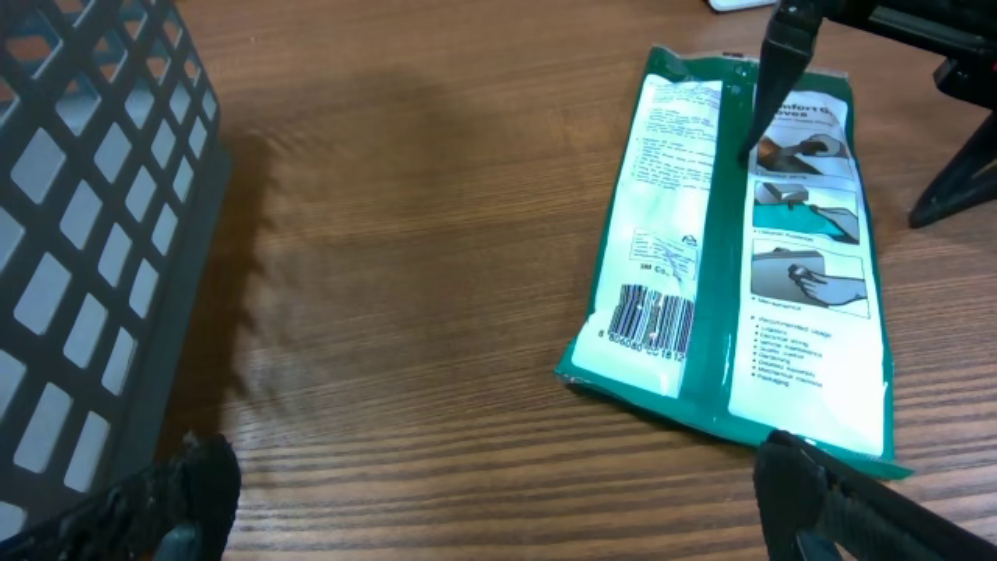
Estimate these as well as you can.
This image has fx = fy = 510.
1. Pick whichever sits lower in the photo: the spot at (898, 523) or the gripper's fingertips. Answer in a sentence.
The spot at (898, 523) is lower in the photo.
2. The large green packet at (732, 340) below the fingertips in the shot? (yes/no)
No.
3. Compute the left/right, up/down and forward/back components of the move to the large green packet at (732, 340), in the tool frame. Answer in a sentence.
The gripper should go 10.4 cm to the right, 5.1 cm down and 12.1 cm forward.
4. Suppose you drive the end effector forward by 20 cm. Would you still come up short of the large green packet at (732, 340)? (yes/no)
No
